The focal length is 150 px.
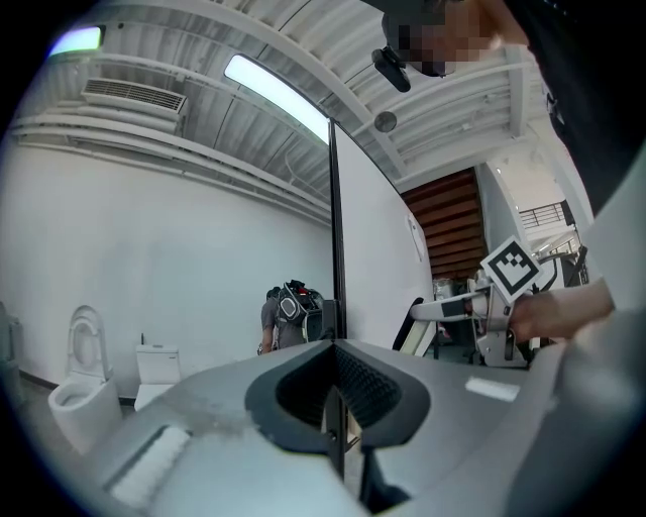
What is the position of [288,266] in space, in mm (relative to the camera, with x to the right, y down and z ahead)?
(-522, 84, 2108)

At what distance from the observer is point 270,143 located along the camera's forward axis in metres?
1.478

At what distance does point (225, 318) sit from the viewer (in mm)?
1397

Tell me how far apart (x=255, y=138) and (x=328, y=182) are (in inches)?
45.13

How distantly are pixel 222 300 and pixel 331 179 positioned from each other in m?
1.678

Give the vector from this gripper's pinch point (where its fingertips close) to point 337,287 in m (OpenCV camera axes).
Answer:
(0.014, -0.006, 0.152)

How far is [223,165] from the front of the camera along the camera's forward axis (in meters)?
1.325

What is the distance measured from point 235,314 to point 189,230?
1.046m

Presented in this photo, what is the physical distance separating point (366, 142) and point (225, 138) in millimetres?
1637

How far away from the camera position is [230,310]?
145.8 centimetres

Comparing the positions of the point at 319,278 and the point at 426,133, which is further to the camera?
the point at 319,278

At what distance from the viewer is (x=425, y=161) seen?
154.6 cm

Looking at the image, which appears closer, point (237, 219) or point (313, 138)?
point (313, 138)

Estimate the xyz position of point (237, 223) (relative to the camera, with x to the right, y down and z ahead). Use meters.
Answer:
(-1.087, -0.454, 1.716)

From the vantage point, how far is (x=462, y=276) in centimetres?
244.7

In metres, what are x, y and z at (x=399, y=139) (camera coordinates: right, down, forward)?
(0.848, -1.384, 1.379)

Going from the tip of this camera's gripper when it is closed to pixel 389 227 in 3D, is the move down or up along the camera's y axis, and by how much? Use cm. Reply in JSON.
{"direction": "up", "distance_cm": 16.8}

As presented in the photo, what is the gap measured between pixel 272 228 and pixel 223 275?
90.5cm

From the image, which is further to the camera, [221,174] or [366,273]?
[221,174]

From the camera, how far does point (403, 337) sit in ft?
0.707

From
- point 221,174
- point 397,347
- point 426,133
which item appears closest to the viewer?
point 397,347

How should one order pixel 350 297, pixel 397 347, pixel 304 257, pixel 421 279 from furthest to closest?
pixel 304 257 > pixel 421 279 > pixel 350 297 > pixel 397 347

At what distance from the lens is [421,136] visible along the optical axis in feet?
4.193

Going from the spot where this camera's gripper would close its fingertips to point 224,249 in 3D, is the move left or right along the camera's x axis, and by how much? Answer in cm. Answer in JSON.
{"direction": "left", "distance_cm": 115.3}

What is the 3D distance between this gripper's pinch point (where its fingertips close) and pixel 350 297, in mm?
171

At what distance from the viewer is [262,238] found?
1.923m

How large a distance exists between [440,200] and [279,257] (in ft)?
8.175
